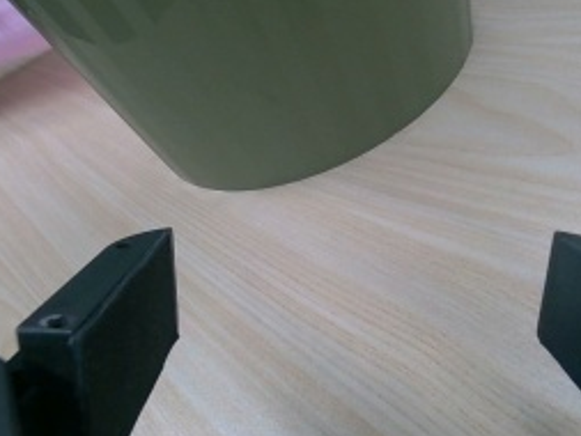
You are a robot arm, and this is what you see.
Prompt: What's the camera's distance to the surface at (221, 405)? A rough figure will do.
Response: The depth is 14 cm.

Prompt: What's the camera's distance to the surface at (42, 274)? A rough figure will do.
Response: The depth is 23 cm.

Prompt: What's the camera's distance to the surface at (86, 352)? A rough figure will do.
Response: The depth is 6 cm.

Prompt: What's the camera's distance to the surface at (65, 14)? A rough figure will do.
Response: The depth is 16 cm.

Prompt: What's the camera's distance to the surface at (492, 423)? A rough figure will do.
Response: The depth is 11 cm.

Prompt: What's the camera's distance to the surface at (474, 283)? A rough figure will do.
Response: The depth is 14 cm.

